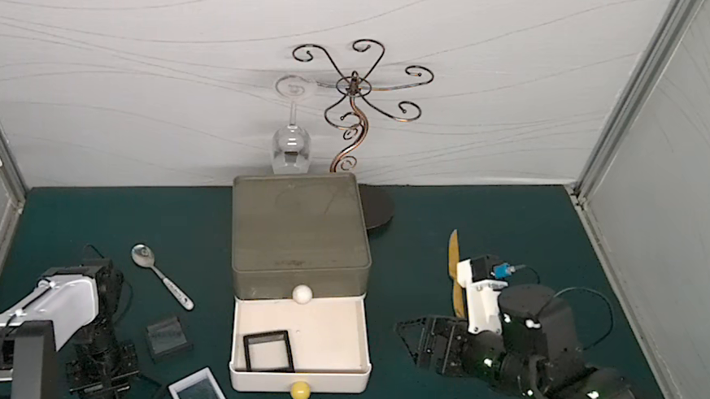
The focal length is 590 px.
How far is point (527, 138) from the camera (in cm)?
117.8
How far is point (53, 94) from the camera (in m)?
1.09
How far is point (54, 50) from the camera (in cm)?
101.3
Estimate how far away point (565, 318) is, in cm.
58.0
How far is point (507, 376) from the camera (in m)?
0.64
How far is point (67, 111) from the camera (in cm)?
112.0
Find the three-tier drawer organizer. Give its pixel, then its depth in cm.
(302, 265), 85.3 cm
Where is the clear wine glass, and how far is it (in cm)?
(290, 144), 97.1 cm
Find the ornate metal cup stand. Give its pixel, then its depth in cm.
(346, 113), 87.2 cm
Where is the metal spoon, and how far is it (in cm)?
(141, 253), 111.0 cm
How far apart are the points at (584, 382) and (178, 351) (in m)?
0.63
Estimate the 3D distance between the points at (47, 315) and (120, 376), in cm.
28.3
